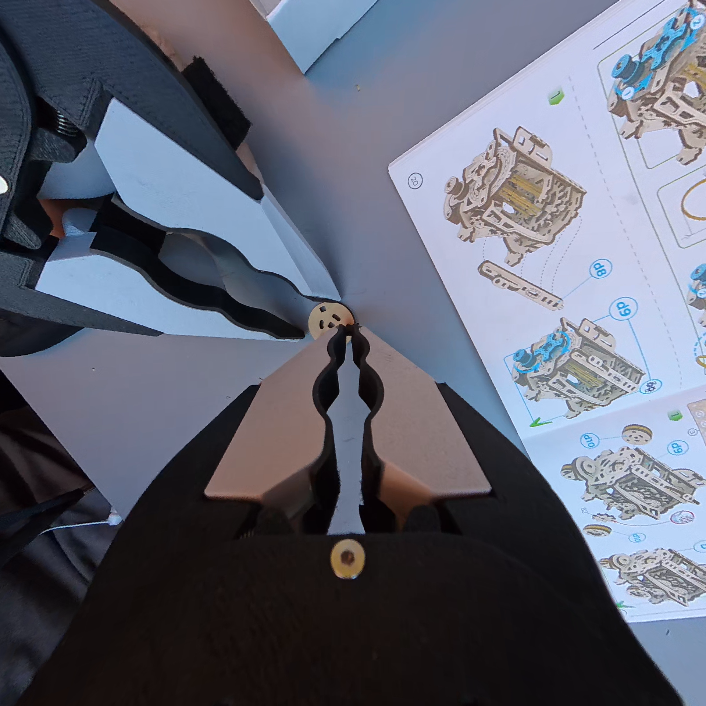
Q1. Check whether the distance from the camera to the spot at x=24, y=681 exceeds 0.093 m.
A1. Yes

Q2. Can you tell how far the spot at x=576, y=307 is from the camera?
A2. 0.133 m

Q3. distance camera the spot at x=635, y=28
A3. 0.103 m

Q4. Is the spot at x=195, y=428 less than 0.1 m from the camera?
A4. No

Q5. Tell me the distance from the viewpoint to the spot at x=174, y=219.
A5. 0.095 m

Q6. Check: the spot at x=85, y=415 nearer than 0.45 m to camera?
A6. Yes

